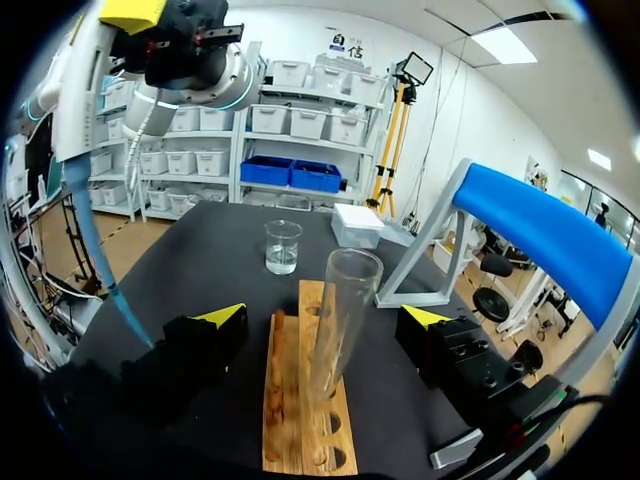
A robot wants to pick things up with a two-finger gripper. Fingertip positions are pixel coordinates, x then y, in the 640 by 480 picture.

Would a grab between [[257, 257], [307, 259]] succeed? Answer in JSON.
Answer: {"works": false, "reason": "slips"}

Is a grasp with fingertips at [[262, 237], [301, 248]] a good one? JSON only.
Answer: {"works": true}

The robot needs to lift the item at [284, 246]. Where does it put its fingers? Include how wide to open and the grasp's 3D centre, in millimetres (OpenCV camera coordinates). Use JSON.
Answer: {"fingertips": [[258, 241], [305, 245]], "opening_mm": 86, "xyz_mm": [-76, 17, 375]}

